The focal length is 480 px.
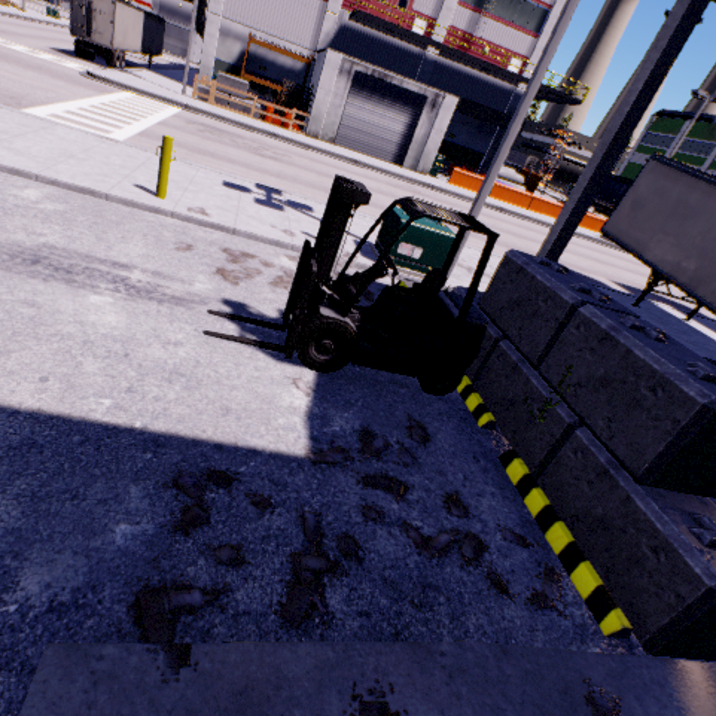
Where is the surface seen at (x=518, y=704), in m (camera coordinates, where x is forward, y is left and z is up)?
(2.79, -0.94, -2.06)

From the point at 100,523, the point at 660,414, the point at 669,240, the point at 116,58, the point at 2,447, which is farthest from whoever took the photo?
the point at 116,58

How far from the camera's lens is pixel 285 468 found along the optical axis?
437 cm

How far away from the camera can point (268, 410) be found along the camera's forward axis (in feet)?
16.6

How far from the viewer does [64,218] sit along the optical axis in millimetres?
7662

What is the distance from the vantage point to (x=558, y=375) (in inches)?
228

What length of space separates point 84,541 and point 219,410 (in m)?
1.94

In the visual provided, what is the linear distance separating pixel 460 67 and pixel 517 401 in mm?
40608

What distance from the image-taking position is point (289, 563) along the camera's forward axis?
3.49m

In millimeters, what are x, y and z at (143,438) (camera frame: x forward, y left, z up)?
(4042, 1925, -726)

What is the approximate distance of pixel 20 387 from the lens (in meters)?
4.02

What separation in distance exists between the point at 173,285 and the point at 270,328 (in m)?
1.66

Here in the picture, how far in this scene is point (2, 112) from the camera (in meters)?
11.7

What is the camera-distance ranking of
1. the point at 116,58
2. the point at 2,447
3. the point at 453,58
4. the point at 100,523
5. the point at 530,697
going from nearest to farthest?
the point at 530,697 < the point at 100,523 < the point at 2,447 < the point at 116,58 < the point at 453,58

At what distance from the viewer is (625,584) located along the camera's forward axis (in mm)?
4361

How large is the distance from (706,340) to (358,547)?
53.1 ft

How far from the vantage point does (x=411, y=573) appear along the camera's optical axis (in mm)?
3842

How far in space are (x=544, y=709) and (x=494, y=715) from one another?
0.36 m

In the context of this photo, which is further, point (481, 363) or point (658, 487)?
point (481, 363)

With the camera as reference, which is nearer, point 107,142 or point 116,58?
point 107,142

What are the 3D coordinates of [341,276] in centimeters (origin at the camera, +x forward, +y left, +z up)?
(647, 25, 107)

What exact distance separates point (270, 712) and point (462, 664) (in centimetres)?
121

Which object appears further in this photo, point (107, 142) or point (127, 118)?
point (127, 118)
